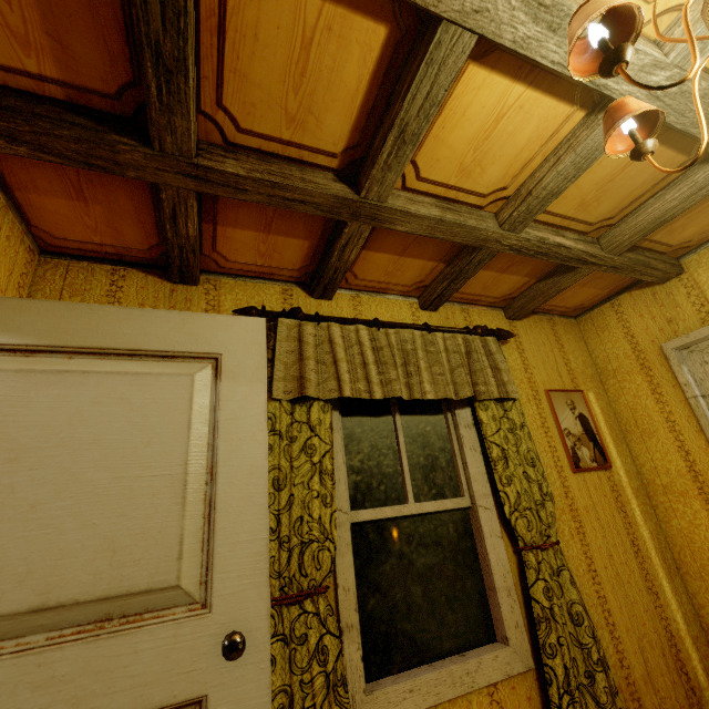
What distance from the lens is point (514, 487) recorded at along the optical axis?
2.20 metres

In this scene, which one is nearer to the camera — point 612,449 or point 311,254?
point 311,254

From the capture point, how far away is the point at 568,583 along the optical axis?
6.82 ft

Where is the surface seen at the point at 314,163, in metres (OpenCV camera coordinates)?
(-0.18, -0.87, 1.61)

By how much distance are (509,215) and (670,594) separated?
282 cm

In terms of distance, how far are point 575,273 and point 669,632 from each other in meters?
2.45

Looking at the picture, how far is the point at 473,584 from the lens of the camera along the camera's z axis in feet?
6.84

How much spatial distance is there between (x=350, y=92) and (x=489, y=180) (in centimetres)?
84

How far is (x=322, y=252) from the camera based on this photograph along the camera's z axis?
216 cm

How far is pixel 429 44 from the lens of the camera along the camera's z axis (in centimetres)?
114

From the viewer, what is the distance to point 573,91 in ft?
4.72

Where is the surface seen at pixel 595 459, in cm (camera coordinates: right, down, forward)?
(185, 80, 271)

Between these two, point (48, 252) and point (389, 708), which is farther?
point (48, 252)

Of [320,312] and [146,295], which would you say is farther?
[320,312]

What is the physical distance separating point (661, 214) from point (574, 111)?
3.22ft

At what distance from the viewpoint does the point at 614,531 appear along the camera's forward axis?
8.21ft

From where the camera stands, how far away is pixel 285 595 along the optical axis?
1589mm

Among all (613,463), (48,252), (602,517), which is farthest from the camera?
(613,463)

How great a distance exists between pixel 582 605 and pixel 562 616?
17 cm

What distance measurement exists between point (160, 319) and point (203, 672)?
0.93 meters

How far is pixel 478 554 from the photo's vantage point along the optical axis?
217 centimetres

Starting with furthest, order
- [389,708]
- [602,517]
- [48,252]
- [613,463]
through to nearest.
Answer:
[613,463], [602,517], [48,252], [389,708]

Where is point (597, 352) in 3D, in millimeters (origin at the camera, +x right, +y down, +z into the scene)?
(2184, -15, 3184)
